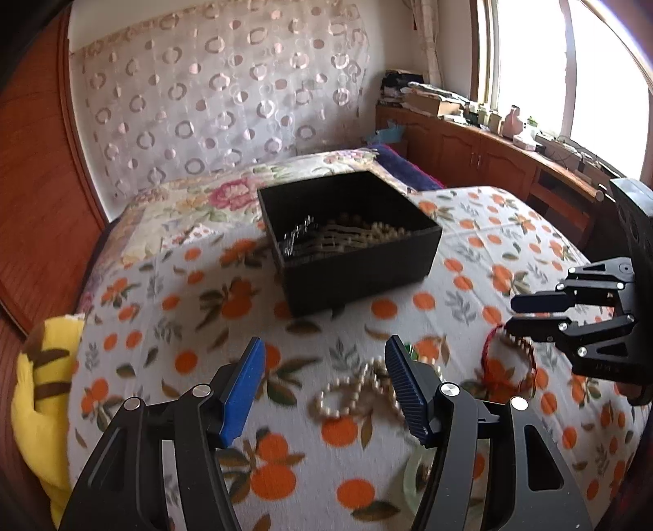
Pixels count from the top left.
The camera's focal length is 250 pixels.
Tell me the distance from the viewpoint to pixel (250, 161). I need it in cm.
181.8 cm
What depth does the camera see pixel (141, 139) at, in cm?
129.0 cm
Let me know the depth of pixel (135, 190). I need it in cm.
151.3 cm
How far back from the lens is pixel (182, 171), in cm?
162.1 cm
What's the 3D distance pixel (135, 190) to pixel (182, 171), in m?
0.447 m
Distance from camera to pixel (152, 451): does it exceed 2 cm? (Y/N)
Y
